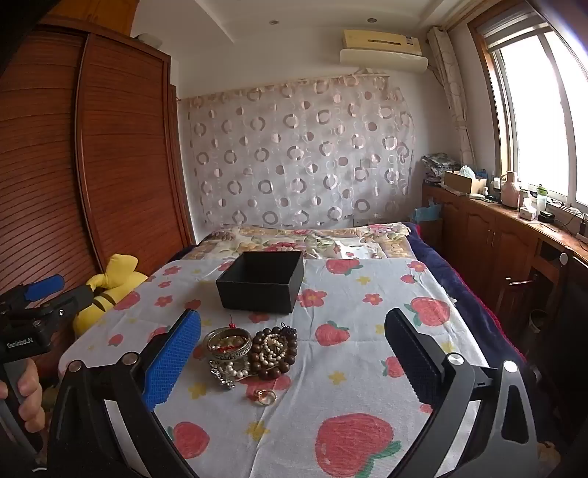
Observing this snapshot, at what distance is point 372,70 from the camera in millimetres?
1597

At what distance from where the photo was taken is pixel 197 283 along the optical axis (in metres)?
0.472

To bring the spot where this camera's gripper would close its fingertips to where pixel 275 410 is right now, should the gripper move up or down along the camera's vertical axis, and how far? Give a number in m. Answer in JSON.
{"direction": "down", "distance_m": 0.137}

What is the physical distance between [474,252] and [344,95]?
174.6cm

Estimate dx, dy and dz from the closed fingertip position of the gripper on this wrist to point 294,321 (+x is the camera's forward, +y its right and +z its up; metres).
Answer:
(0.207, 0.001, -0.077)

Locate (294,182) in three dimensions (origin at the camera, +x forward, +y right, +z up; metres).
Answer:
(2.123, 0.012, 0.632)

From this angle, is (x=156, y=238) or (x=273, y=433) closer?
(x=273, y=433)

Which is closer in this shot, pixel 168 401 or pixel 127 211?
pixel 168 401

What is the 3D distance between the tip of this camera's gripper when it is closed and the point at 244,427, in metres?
0.164

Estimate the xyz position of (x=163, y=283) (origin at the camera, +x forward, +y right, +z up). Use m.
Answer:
(0.483, -0.314, -0.086)

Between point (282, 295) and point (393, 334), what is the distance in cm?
25.7

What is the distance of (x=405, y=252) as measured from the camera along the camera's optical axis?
42.76 inches

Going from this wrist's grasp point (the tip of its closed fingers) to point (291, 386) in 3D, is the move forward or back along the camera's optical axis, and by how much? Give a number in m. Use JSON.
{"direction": "forward", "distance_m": 0.096}

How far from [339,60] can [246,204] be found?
178.0 cm

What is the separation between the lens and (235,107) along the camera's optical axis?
1872 millimetres

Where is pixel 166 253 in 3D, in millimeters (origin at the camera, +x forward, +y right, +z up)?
(1215, -759, -34)

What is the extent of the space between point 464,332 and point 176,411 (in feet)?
1.317

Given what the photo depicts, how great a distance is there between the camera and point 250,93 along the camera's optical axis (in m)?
1.812

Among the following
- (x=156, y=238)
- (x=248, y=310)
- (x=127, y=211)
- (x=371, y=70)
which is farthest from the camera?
(x=371, y=70)

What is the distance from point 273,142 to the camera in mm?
1989

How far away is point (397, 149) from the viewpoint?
185.8 cm

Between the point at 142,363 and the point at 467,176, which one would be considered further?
the point at 467,176

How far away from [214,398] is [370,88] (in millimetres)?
2382

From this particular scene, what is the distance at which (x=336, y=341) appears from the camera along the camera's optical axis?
0.289 meters

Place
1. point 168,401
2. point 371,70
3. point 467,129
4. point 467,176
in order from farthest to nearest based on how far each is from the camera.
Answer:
point 371,70, point 467,129, point 467,176, point 168,401

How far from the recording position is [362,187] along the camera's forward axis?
206.4cm

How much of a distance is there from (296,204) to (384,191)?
2.885 ft
